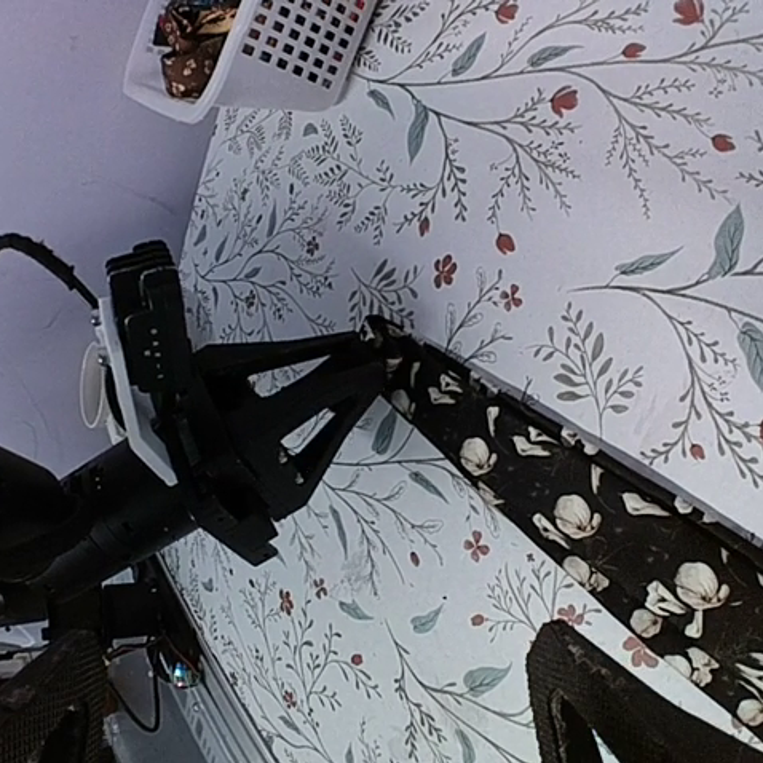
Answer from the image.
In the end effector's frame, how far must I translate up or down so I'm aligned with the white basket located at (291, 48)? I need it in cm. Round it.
15 centimeters up
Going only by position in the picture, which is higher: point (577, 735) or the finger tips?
the finger tips
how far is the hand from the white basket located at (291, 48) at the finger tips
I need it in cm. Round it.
33 centimeters
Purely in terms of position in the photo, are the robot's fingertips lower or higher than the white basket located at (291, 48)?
lower
